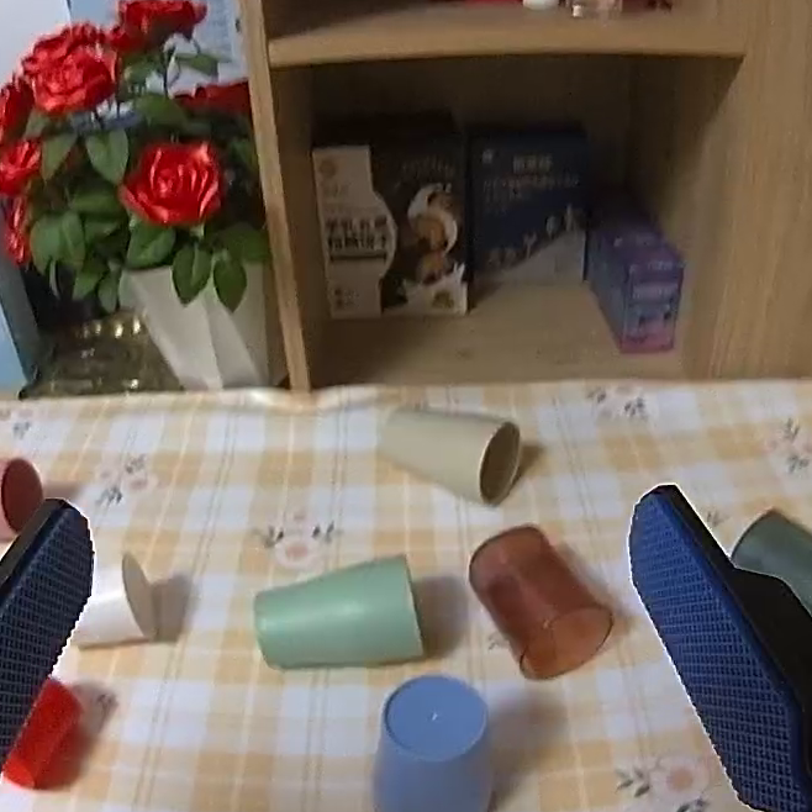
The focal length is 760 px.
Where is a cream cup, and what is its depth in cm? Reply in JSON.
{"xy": [449, 454], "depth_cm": 59.5}
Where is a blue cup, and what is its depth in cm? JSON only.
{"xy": [433, 758], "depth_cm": 31.6}
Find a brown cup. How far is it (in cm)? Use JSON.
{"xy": [539, 601], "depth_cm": 44.0}
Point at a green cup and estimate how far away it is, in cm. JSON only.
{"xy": [339, 611], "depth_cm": 45.6}
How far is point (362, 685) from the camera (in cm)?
46.3
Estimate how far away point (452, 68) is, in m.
0.931
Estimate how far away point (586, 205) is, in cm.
93.3
